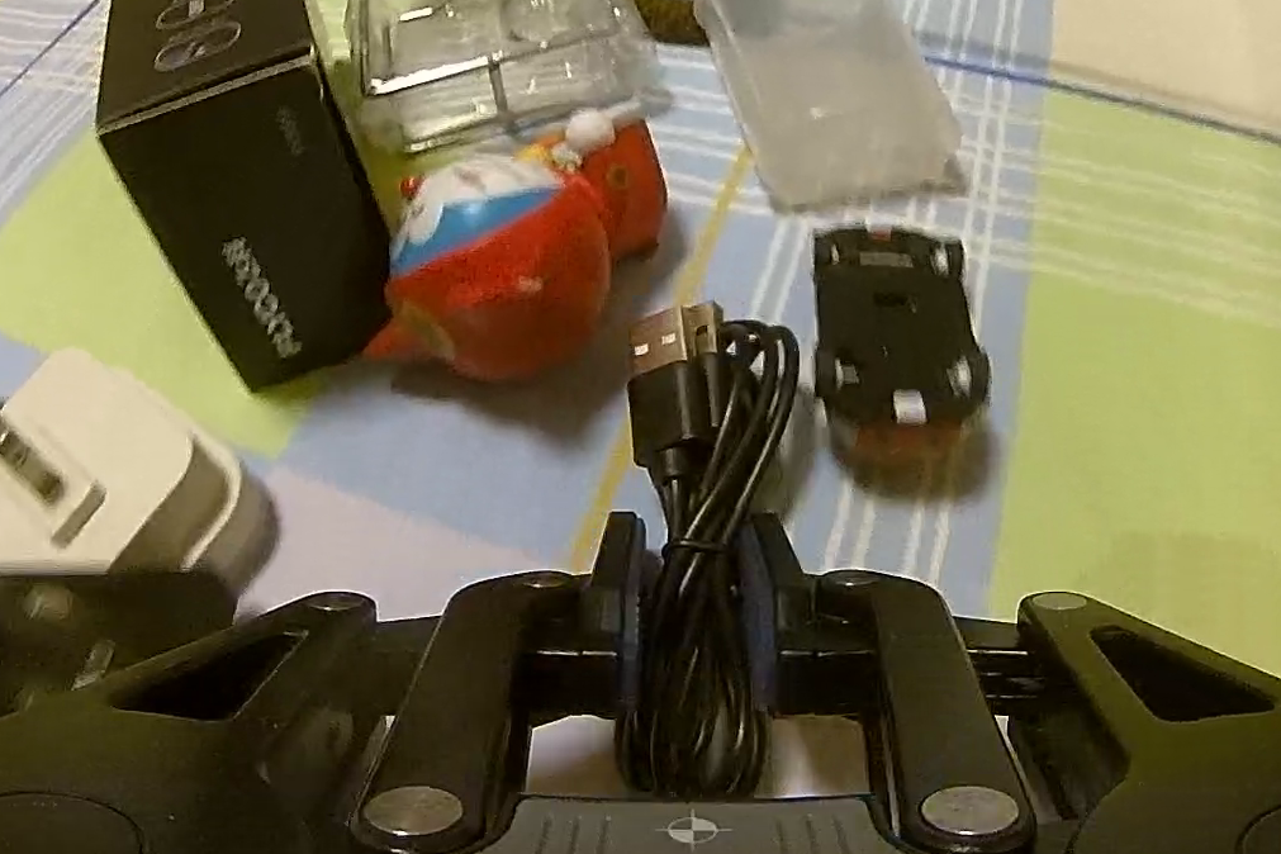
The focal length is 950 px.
Planning a pinch grasp: is the little toy car narrower than the 1 centimeter finger gap?

Nope

